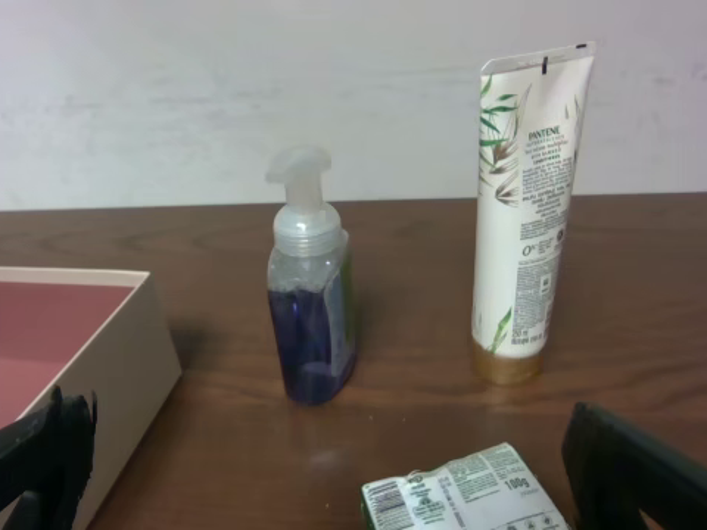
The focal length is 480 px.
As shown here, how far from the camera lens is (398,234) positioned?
53.9 cm

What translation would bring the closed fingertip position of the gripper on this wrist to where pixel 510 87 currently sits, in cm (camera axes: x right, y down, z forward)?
(8.3, -12.3, 14.7)

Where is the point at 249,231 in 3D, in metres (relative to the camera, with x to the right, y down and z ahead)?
(-0.125, -0.040, 0.568)

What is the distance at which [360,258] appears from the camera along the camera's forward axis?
498mm

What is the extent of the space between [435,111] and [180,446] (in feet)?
1.452

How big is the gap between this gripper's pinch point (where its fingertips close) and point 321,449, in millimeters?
218

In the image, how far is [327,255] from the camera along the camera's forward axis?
0.288m

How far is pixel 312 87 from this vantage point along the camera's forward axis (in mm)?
555

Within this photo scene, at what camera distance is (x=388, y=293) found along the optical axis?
439 mm

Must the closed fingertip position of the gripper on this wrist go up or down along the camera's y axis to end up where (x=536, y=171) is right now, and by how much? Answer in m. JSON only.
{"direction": "up", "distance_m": 0.085}

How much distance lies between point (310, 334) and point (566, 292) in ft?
0.816

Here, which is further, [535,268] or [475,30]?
[475,30]

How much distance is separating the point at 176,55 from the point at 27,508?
570 mm

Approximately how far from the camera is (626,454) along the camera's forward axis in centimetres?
7.9

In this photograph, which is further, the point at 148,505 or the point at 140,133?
the point at 140,133

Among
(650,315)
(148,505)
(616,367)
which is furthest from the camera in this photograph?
(650,315)

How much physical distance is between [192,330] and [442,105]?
1.219 feet

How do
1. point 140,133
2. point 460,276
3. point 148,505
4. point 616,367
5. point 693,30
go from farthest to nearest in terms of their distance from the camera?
point 140,133 > point 693,30 > point 460,276 > point 616,367 > point 148,505

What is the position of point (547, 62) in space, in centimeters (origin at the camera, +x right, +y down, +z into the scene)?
(9.8, -10.2, 24.5)

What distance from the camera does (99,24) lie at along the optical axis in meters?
0.536

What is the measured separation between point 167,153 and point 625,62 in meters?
0.545

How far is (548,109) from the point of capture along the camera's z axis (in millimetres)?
254

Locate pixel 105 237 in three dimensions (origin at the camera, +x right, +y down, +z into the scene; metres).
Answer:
(-0.308, -0.034, 0.574)

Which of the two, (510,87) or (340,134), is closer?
(510,87)

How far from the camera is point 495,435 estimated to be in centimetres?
30.1

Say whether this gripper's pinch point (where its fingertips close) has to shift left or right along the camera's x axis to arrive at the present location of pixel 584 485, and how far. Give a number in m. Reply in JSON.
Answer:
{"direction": "right", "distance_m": 0.048}

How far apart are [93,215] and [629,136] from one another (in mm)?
682
